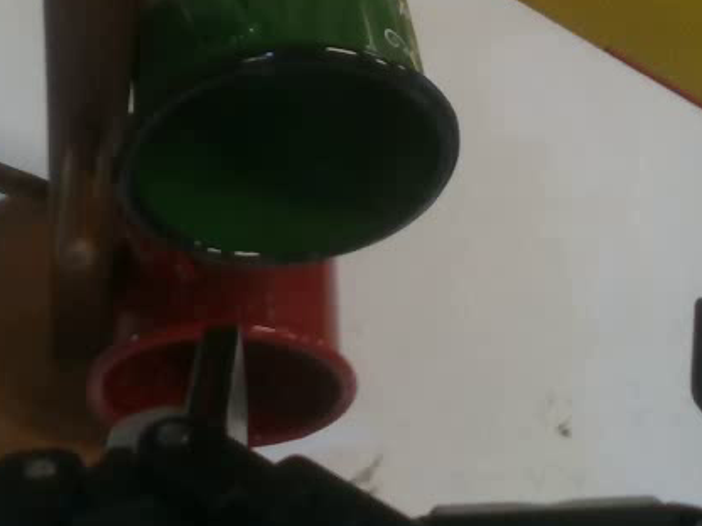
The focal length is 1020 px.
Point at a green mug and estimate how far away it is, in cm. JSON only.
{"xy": [292, 137], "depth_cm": 31.1}
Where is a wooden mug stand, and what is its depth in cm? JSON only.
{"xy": [7, 326], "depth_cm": 42.5}
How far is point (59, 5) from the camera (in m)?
0.244
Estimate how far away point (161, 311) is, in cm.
33.2
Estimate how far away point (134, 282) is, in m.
0.348
